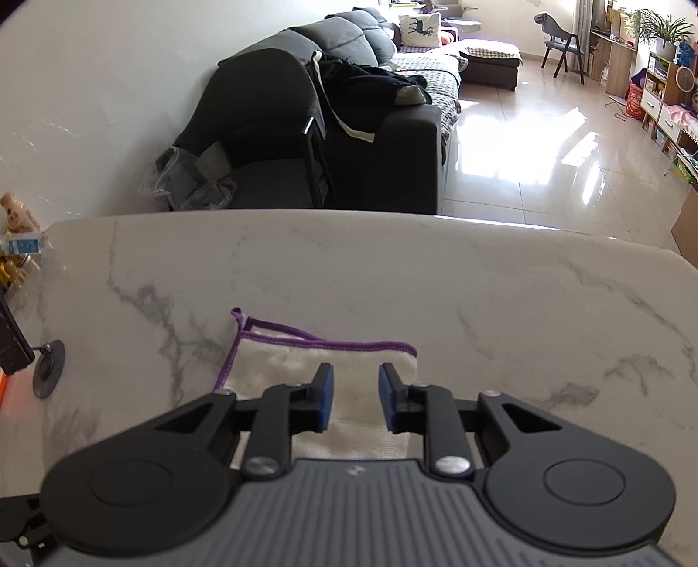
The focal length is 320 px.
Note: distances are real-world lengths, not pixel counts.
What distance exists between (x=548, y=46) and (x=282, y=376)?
4.35 metres

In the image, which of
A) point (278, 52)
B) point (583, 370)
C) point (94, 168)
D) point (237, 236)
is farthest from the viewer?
point (278, 52)

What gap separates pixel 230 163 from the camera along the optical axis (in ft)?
3.56

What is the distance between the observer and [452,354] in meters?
0.21

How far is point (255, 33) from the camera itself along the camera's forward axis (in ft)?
3.56

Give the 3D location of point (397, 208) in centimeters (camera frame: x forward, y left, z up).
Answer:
(110.2, -13.1, 28.8)

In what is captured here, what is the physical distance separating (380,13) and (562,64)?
245.2 centimetres

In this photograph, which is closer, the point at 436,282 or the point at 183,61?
the point at 436,282

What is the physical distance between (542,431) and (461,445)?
2.5cm

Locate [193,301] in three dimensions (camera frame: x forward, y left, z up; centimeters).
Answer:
(28.2, 15.8, -0.9)

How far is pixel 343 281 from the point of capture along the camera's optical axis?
26.8 centimetres

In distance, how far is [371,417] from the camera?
177 mm

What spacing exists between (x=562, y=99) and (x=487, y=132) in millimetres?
1364

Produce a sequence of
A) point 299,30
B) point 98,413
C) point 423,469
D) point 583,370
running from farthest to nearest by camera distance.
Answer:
point 299,30
point 98,413
point 583,370
point 423,469

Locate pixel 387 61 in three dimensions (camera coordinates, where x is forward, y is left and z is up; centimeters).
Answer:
(185.9, -19.7, 161.0)

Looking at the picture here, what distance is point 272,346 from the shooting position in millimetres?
235

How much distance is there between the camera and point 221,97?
2.696 feet

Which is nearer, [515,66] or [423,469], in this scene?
[423,469]

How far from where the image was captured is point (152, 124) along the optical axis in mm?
775

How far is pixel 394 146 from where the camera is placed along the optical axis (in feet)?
2.99

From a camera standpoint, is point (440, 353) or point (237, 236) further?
point (237, 236)

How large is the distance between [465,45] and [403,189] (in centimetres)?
232.8

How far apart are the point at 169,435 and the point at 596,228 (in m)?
1.71
